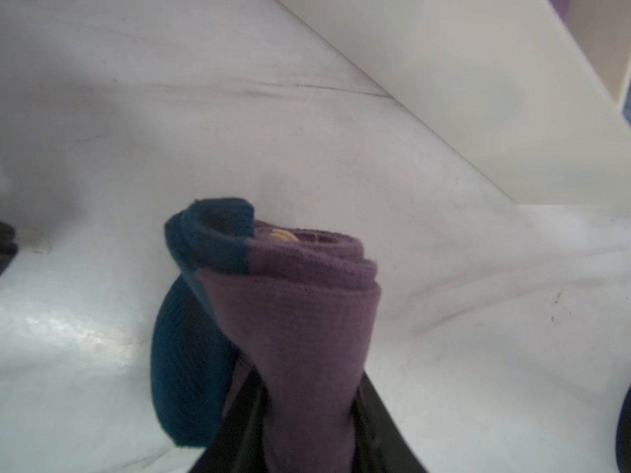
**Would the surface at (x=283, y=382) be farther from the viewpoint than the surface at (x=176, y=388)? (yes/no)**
no

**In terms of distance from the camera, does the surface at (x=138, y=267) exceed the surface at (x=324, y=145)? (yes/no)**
no

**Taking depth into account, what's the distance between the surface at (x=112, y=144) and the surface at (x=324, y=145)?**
87 mm

